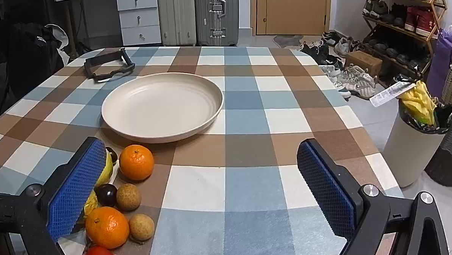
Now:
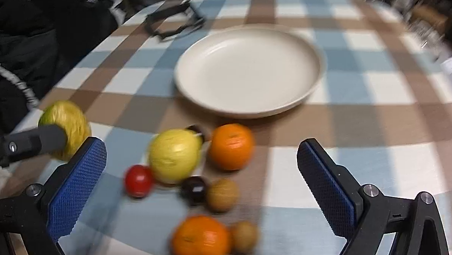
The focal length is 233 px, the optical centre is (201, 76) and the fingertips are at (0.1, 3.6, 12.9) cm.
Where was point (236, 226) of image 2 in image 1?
[134, 216]
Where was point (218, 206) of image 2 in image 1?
[123, 206]
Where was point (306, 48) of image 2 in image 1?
[212, 91]
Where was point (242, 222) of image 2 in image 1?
[139, 214]
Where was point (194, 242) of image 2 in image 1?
[99, 222]
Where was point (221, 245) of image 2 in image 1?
[122, 229]
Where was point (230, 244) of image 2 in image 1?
[130, 230]
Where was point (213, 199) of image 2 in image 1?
[120, 201]
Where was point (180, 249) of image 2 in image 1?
[89, 229]
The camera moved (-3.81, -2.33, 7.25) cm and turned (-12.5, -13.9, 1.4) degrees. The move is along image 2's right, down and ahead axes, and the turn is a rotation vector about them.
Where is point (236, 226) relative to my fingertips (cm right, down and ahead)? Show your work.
Match in image 1: (134, 216)
Lens distortion: noticeable, but triangulation still works here
Corrected for the turn = (134, 216) rotated by (12.5, 13.9, -1.4) degrees = (198, 151)
Disparity in y = 151 - 226 = -75 px
Pixels from centre = 151 - 76 = 75 px
Depth = (focal length × move down - pixels from centre × move ahead) / disparity = (233 × (-2.33) - 75 × 7.25) / (-75) = (-542.89 - 543.75) / (-75) = -1086.64 / (-75) = 14.5 cm
Right of the camera ≈ 2.5 cm
Down from the camera ≈ 11.0 cm
Offset = (right, down, depth) - fingertips = (2.5, 11.0, 14.5) - (0.1, 3.6, 12.9) = (2.4, 7.4, 1.6) cm
Would closing now pinch that exact spot? no
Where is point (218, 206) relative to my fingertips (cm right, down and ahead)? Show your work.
Match in image 1: (123, 206)
Lens distortion: too large to triangulate
Depth by eye ≈ 17.1 cm
Right of the camera ≈ 1.4 cm
Down from the camera ≈ 10.7 cm
Offset = (right, down, depth) - fingertips = (1.4, 10.7, 17.1) - (0.1, 3.6, 12.9) = (1.3, 7.1, 4.2) cm
Would closing now pinch that exact spot? no
